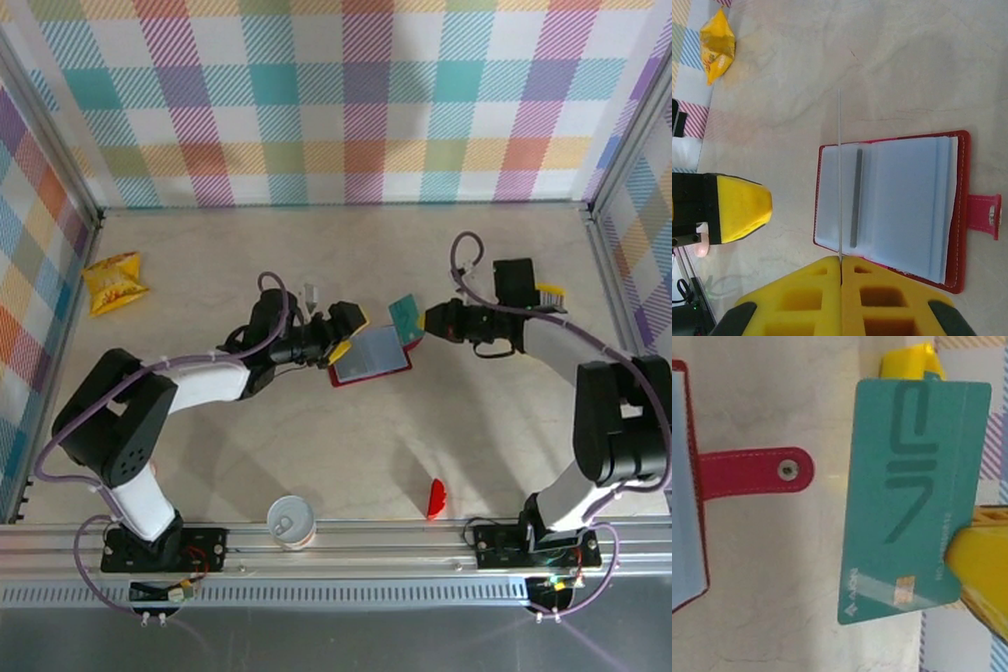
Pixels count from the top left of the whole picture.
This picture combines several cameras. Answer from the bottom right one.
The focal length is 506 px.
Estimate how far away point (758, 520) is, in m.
0.276
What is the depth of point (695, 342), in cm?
22.3
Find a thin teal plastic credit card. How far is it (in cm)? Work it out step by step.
Position in the image: (912, 497)
Edges: (904, 612), (924, 377)
Apparent size = sqrt((924 - 904)^2 + (612 - 377)^2) = 236 px
True size: about 8.5 cm
Depth = focal length * true size / apparent size = 506 * 8.5 / 236 = 18.2 cm
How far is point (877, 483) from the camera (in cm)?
16.5
